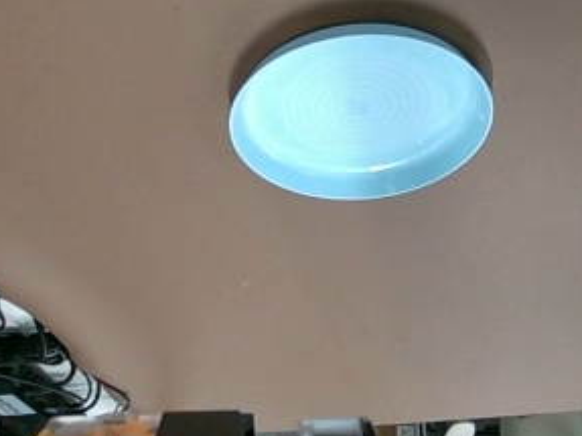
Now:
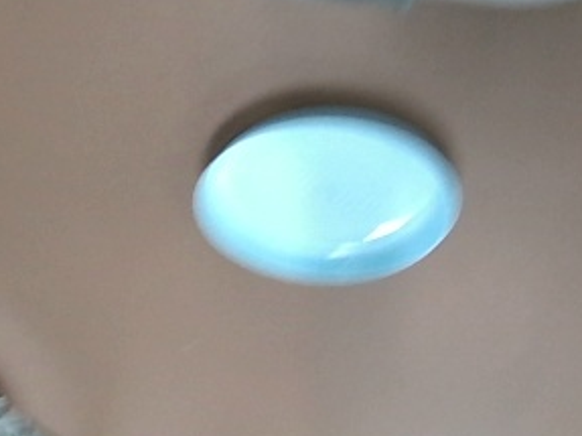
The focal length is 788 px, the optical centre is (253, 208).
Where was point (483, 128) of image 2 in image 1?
[512, 15]
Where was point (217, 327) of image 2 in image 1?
[272, 260]
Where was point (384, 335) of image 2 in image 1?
[440, 245]
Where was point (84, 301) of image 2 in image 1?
[136, 252]
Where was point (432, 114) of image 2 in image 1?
[457, 8]
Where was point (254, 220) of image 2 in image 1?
[290, 146]
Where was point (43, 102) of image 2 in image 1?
[60, 57]
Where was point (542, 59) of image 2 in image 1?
out of view
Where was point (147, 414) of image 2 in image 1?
[217, 355]
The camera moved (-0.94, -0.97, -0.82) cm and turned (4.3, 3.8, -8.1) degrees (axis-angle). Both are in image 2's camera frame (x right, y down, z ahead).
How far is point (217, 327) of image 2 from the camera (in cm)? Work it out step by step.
In image 1: (272, 260)
Lens distortion: small
Corrected for the turn = (272, 260) rotated by (-4.3, -3.8, 8.1) degrees = (208, 318)
Parallax in x = 208 − 217 = -9 px, too small to triangulate
Depth ≈ 77.1 cm
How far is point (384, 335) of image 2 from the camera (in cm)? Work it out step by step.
In image 1: (440, 245)
Lens distortion: small
Corrected for the turn = (440, 245) rotated by (-4.3, -3.8, 8.1) degrees = (376, 326)
Parallax in y = 326 − 335 = -9 px, too small to triangulate
Depth ≈ 75.5 cm
